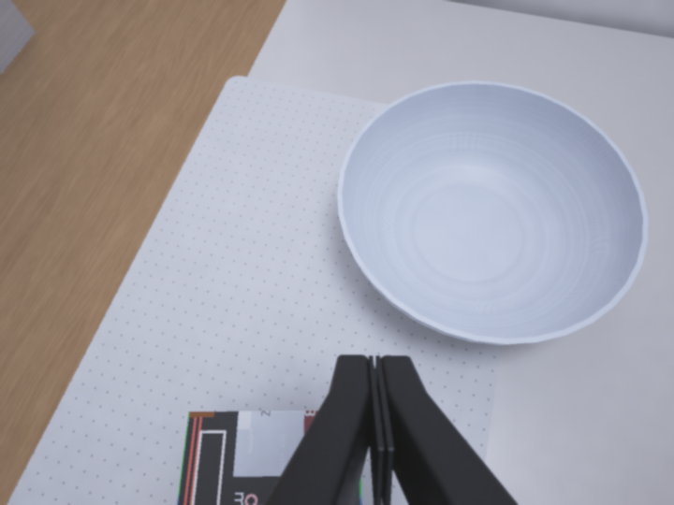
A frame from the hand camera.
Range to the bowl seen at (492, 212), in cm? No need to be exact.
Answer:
34 cm or so.
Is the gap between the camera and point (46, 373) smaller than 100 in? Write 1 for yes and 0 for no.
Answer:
1
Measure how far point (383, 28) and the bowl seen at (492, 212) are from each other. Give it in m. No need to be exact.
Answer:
Best guess: 0.23 m.
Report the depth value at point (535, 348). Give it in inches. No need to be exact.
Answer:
Approximately 12 in.
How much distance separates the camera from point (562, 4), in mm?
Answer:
Roughly 421 mm from the viewpoint.
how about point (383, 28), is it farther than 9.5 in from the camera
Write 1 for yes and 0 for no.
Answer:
1
